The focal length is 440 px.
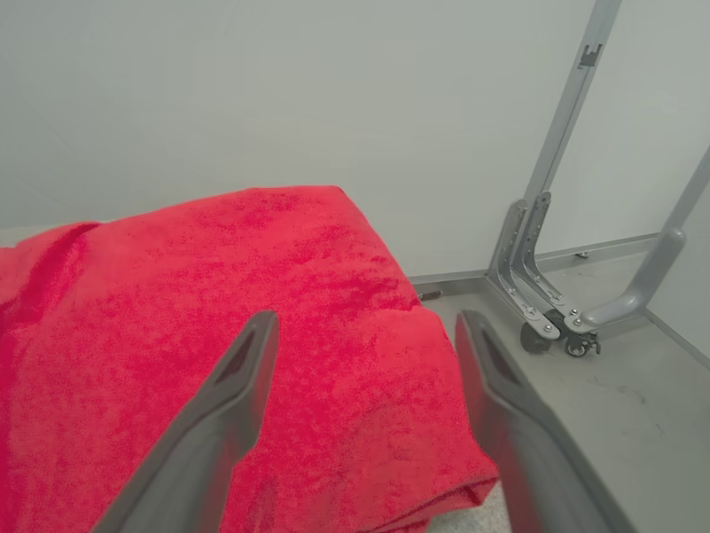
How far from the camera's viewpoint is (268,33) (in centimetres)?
55.9

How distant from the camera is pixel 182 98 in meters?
0.564

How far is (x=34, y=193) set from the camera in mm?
559

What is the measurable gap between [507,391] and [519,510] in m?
0.021

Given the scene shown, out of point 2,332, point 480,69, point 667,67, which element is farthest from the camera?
point 667,67

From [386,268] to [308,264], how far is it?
0.040 metres

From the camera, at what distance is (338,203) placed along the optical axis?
0.750ft

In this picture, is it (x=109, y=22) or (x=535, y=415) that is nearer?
(x=535, y=415)

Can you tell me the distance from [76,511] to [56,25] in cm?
54.9

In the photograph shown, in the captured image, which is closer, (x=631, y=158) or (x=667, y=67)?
(x=667, y=67)

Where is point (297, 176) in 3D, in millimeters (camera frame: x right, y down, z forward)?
(-90, -138, 672)

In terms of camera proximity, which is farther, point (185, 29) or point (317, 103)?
point (317, 103)

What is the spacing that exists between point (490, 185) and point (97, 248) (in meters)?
0.738

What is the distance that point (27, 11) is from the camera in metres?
0.464

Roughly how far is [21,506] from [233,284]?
9.7cm

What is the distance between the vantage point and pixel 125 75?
52.8 cm

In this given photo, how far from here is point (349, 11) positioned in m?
0.576

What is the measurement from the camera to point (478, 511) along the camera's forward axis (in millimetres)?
181

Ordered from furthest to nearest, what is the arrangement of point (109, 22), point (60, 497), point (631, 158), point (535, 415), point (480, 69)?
point (631, 158) → point (480, 69) → point (109, 22) → point (60, 497) → point (535, 415)

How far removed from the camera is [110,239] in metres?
0.192

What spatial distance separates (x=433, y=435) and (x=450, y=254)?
0.743 m

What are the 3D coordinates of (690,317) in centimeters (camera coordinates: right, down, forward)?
(53.6, 8.2, 68.3)

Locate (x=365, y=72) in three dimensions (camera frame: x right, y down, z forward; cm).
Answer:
(1.3, -27.4, 62.5)
